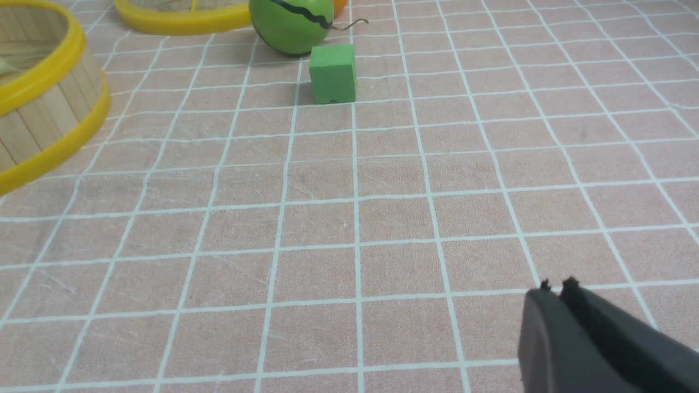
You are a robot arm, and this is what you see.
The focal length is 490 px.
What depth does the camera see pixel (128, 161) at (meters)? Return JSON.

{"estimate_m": 0.378}

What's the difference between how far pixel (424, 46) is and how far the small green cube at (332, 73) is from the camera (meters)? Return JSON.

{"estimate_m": 0.087}

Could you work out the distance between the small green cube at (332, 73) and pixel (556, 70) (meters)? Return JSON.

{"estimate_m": 0.202}

